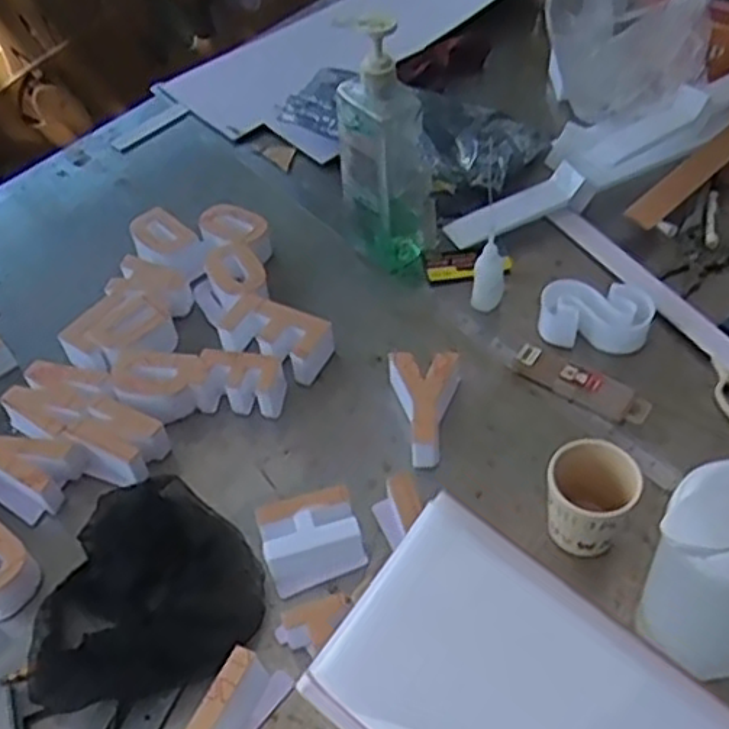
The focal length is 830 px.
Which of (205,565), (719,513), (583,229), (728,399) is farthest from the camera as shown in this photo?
(583,229)

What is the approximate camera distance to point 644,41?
1108mm

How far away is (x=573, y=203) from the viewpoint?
3.316ft

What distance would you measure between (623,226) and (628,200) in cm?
3.5

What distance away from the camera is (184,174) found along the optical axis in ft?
3.792

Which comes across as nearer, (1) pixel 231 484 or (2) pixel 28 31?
(1) pixel 231 484

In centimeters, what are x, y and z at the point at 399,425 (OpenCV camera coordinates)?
(3.5, 6.1, 83.7)

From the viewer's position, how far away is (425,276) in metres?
0.986

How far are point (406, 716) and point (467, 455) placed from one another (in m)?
0.666

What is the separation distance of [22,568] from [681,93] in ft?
3.139

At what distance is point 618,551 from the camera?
29.03 inches

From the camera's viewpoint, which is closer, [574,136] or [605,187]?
[605,187]

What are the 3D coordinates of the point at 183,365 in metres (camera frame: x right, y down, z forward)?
(-0.185, 0.001, 0.852)

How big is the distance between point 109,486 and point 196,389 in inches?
4.96

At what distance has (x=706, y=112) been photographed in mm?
1047

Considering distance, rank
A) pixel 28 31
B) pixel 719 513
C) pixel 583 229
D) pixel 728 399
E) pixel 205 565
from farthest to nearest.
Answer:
pixel 28 31 > pixel 583 229 > pixel 728 399 > pixel 205 565 > pixel 719 513

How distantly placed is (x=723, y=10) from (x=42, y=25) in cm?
145.1

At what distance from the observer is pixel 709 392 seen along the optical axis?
83.8cm

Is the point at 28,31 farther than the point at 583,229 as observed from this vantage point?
Yes

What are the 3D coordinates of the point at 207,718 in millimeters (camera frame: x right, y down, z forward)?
(-116, 263, 619)

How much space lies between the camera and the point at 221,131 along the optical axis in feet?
3.990

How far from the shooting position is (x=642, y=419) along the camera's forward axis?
81.5 centimetres

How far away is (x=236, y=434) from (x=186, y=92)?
713 mm
